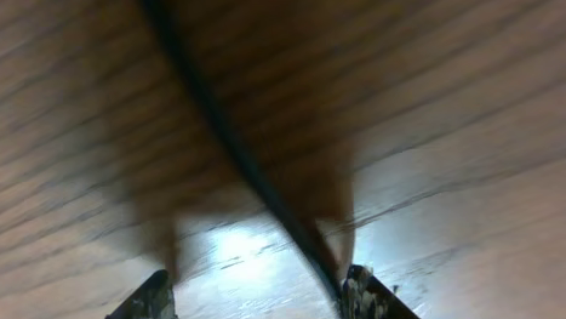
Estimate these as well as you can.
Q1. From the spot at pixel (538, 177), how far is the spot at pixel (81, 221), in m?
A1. 0.108

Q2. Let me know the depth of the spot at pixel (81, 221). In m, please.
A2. 0.091

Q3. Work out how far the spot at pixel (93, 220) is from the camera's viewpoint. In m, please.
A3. 0.091

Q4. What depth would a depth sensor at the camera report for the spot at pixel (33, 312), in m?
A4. 0.102

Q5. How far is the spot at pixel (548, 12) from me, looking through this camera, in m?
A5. 0.079

